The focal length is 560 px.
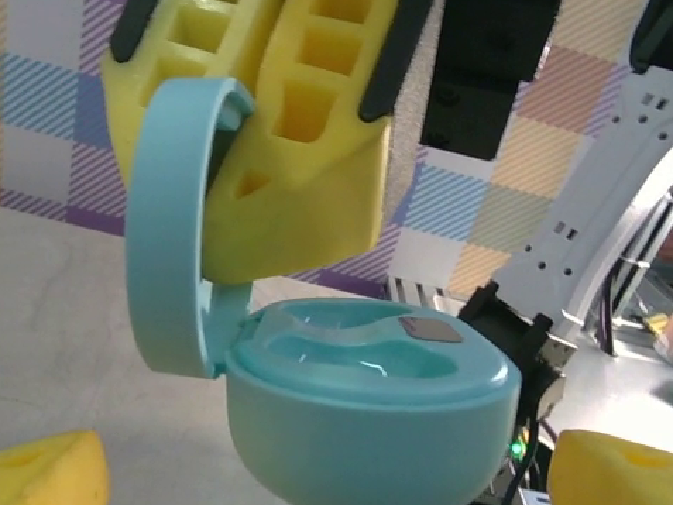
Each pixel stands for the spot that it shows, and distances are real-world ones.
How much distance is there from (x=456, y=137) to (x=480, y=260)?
63.1 cm

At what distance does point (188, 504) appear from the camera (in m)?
0.363

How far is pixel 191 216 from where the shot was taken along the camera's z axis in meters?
0.080

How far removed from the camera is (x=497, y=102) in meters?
0.141

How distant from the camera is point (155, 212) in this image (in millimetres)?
81

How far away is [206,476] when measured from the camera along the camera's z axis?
0.387 meters

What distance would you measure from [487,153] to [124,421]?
14.14 inches

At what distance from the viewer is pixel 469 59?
13.8cm

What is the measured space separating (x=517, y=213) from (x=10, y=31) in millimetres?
665

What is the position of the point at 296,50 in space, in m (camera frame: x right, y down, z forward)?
(-0.007, -0.034, 0.094)

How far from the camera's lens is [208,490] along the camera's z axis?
37.7 cm

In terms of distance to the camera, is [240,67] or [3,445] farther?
[3,445]

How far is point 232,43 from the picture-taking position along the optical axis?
0.310 feet

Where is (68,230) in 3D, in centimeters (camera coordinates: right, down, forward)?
(-31.5, -2.6, 64.0)

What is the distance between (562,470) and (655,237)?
0.692 meters

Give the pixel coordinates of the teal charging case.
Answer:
[367,429]

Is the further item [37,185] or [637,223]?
[37,185]

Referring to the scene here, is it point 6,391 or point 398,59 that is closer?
point 398,59
